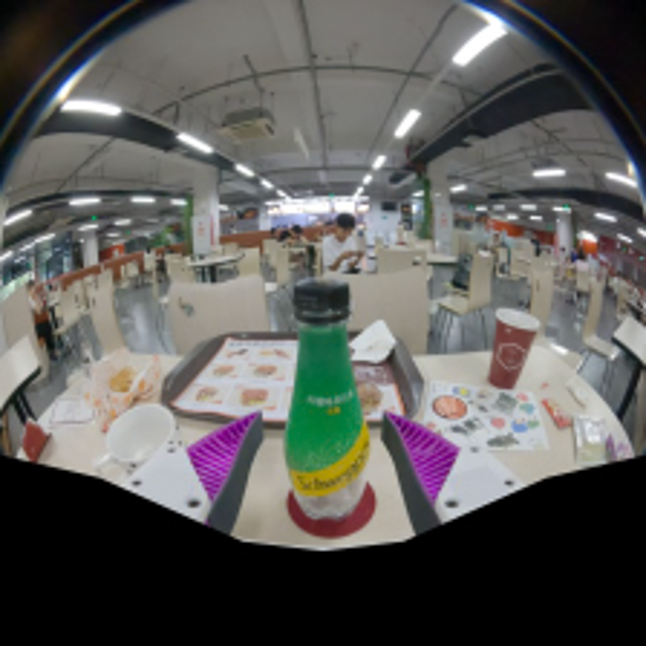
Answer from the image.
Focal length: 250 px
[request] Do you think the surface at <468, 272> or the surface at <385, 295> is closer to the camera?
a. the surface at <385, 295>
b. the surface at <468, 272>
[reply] a
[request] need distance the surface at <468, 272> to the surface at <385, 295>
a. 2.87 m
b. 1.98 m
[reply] b
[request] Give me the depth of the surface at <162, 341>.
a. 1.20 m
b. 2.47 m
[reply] b
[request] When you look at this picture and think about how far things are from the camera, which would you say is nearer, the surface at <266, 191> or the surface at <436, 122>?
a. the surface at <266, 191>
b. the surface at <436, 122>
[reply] b
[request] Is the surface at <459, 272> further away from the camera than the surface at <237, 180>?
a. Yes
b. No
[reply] b
